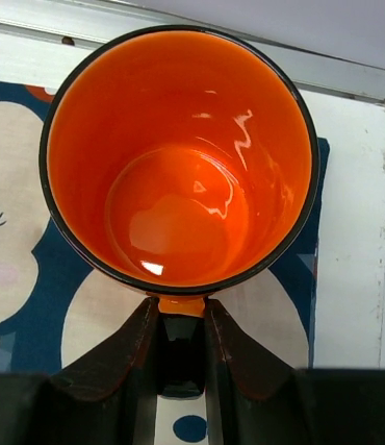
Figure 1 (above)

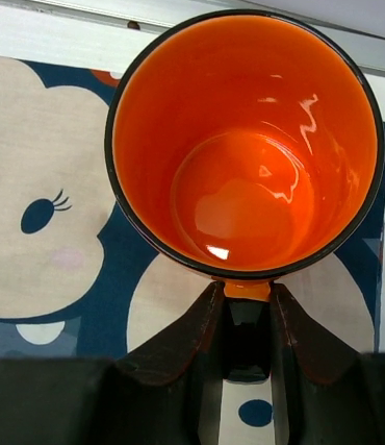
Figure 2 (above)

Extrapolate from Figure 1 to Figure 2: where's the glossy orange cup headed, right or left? Right.
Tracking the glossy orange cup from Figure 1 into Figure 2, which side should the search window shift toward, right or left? Right.
